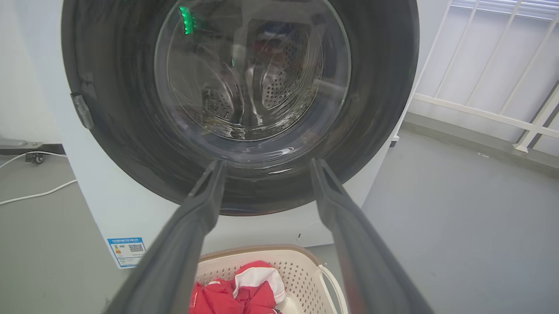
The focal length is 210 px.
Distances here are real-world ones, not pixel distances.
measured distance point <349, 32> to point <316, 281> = 463 millimeters
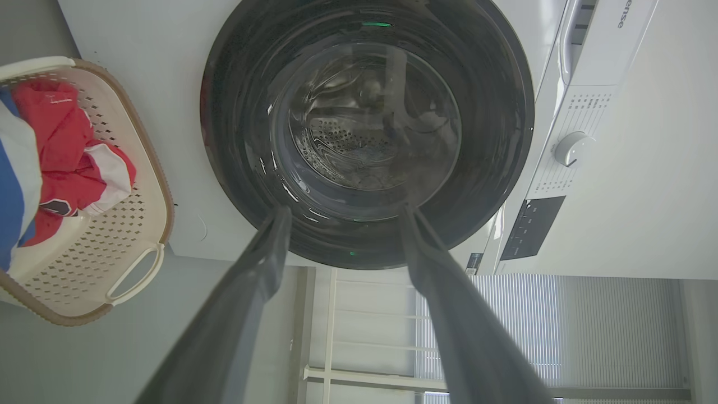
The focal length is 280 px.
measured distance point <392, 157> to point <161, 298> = 645 millimeters
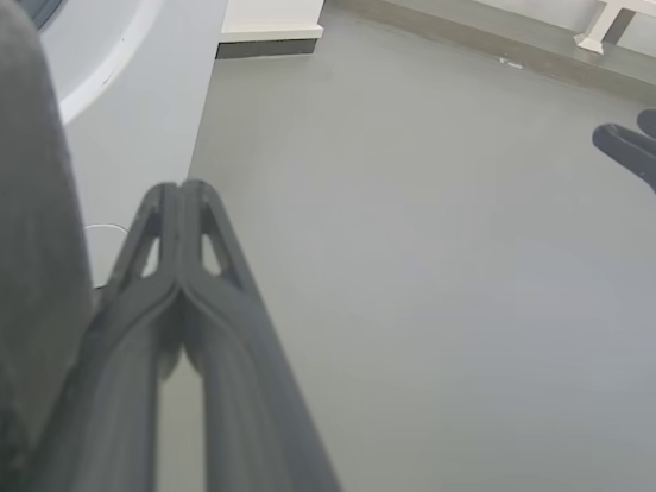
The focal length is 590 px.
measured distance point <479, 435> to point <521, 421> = 72 millimeters
